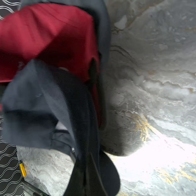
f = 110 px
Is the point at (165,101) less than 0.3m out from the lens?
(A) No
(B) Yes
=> (B)
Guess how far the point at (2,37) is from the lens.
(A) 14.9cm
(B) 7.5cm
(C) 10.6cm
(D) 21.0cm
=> (A)
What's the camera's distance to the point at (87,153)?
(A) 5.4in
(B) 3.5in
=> (B)
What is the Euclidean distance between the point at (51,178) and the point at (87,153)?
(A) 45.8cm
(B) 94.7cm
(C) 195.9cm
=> (A)
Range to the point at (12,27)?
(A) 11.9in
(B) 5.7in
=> (B)
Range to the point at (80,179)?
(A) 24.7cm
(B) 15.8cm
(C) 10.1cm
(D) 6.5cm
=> (D)
